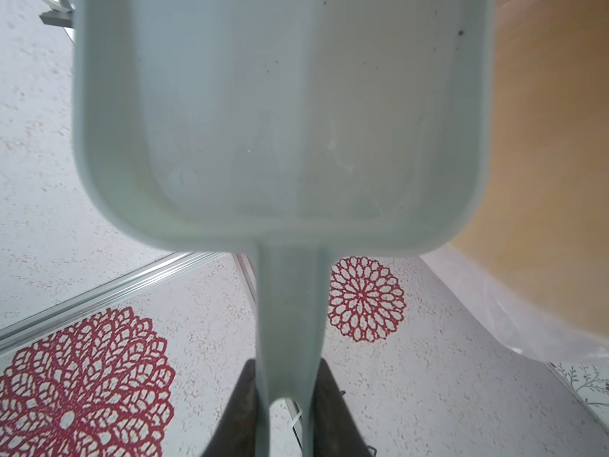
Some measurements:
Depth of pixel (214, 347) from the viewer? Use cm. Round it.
Pixel (214, 347) lies at roughly 48 cm from the camera.

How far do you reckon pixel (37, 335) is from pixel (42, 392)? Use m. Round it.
Between pixel (37, 335) and pixel (42, 392), the distance is 0.11 m.

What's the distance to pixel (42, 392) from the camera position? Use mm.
Pixel (42, 392) appears at a camera distance of 437 mm.

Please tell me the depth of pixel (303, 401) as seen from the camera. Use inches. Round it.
Seen from the camera, pixel (303, 401) lies at a depth of 3 in.

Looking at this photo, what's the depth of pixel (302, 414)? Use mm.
The z-distance from the camera to pixel (302, 414) is 71 mm.

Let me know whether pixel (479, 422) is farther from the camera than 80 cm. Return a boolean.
False

